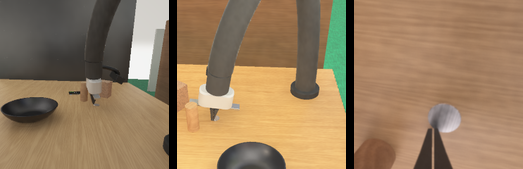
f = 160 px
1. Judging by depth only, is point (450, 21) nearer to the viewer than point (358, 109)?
yes
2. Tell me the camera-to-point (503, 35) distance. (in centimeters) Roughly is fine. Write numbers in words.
nine centimetres
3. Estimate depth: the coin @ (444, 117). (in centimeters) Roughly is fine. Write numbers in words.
eleven centimetres
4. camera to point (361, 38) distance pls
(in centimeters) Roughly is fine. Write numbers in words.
ten centimetres
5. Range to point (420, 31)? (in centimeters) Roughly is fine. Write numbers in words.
ten centimetres
